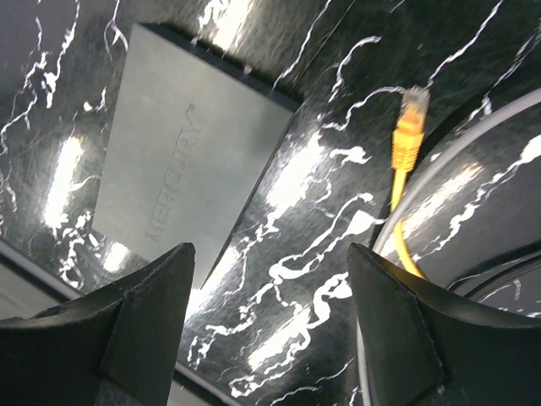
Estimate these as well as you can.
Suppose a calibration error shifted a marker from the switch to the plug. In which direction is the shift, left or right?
Right.

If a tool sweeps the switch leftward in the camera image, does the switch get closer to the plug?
No.

